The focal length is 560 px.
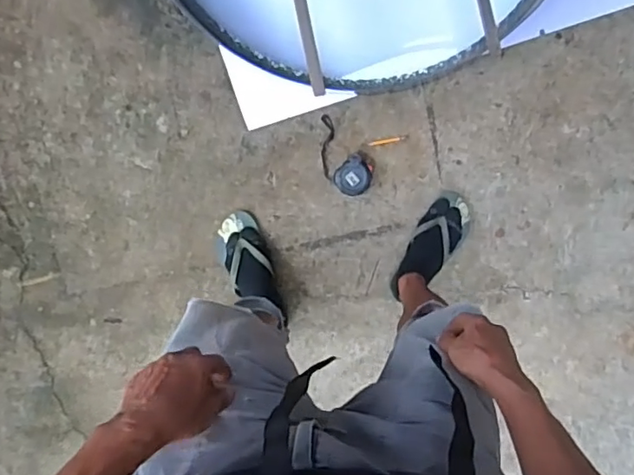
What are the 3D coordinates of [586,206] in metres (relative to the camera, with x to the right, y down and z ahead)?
(0.613, -0.070, 1.213)

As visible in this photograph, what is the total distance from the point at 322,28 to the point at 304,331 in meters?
0.687

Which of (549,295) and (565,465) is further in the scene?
(549,295)

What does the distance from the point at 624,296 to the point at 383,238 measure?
1.888ft

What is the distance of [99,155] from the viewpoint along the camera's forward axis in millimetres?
1297

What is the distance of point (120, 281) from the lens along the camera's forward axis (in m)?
1.360

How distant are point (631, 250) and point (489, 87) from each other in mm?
499

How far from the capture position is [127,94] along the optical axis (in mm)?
1272

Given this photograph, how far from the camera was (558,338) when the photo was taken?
1.277m

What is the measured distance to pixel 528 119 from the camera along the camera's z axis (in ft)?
3.894

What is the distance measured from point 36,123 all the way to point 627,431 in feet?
5.083

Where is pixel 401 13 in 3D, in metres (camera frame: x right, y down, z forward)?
(0.182, -0.479, 1.157)

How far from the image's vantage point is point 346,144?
1238 millimetres

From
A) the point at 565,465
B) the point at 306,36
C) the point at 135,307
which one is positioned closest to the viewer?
the point at 565,465

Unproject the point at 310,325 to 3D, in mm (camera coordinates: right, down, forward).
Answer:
(-13, 205, 1335)

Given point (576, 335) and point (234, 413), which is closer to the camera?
point (234, 413)

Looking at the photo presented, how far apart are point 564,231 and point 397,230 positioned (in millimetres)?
382

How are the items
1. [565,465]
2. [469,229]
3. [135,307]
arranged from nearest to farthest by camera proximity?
1. [565,465]
2. [469,229]
3. [135,307]

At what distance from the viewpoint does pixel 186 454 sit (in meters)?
0.566

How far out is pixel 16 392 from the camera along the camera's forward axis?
1.427 metres

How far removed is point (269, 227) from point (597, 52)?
82.0 centimetres

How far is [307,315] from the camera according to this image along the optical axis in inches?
52.46
